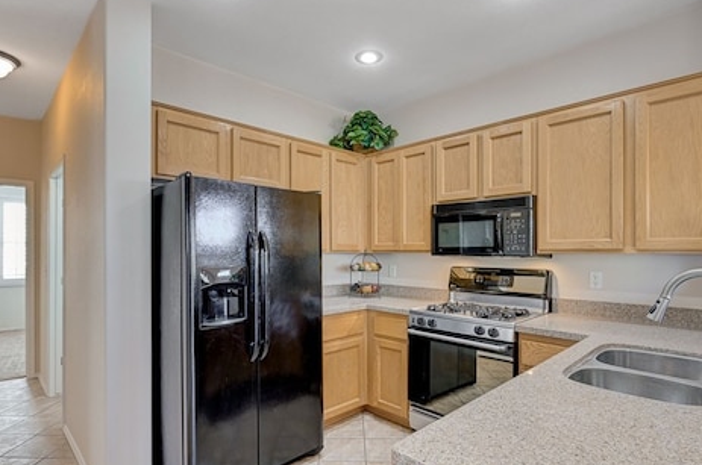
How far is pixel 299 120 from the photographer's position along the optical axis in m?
3.51

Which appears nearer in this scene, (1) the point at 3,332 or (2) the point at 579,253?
(2) the point at 579,253

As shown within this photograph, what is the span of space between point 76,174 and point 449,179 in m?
2.50

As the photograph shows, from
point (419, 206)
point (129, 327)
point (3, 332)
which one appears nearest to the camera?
point (129, 327)

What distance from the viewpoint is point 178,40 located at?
2.60 metres

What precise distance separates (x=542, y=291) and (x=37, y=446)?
3546 millimetres

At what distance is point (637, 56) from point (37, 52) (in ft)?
12.4

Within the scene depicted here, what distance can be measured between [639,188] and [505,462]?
2.04 m

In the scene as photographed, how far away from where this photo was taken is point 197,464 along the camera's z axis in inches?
75.4

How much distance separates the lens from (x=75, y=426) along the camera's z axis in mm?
2544

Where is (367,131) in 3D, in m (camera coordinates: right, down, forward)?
(0.14, -0.86, 3.56)

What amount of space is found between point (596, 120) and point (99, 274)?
286cm

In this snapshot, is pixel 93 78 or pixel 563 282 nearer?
pixel 93 78

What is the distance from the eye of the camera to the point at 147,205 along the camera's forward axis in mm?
2117

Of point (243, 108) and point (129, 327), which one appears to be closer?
point (129, 327)

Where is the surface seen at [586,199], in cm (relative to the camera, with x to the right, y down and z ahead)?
(138, -19, 248)

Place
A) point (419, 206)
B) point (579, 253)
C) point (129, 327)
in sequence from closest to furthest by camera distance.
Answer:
point (129, 327) < point (579, 253) < point (419, 206)

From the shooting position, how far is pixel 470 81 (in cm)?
327

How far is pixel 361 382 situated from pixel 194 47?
103 inches

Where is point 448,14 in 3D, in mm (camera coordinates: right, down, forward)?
(537, -1213, 2370)

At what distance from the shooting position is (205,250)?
198cm

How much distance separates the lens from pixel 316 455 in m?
2.52

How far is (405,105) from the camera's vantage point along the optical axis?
3.74m
